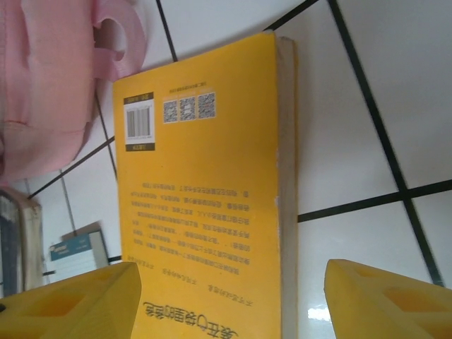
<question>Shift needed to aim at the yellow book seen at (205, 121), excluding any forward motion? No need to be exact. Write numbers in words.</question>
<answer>left fourteen millimetres, up twenty-eight millimetres</answer>
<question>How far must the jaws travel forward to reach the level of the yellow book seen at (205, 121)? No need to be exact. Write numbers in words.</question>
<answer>eighty-six millimetres</answer>
